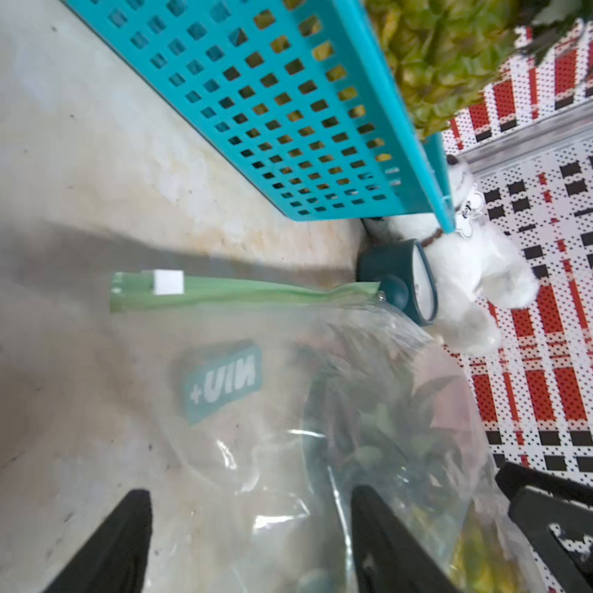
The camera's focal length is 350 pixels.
Which side should I shove the white plush dog at (477,262) from, right or left, so it slides out of the frame across the closer side edge?
Options: left | right
left
Scanning the camera image from right to left, does the pineapple at (446,42) show up earlier than the gripper?
Options: no | yes
yes
If the pineapple at (446,42) were pushed to the right in the image, would it end up nearer the photo's centre?
Options: no | yes
no
Suppose a depth-based mist overlay is applied to the picture. Which of the white plush dog at (477,262) or the pineapple at (446,42) would be hidden less by the mist?
Options: the pineapple | the white plush dog
the pineapple
Treating the picture as a map oriented with south at the top, which is further south: the white plush dog at (477,262) or the pineapple at (446,42)?
Options: the white plush dog | the pineapple
the pineapple
